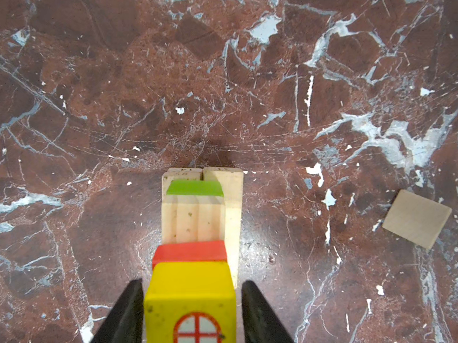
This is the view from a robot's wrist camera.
Specify the displacement of the fingertips to the yellow cube at <190, 297>, resolved along the gripper's left-right, up-down and forward-back axes. In cm, please. Number only. Use signs: + is right and up and forward.
(-0.1, 2.0, -1.4)

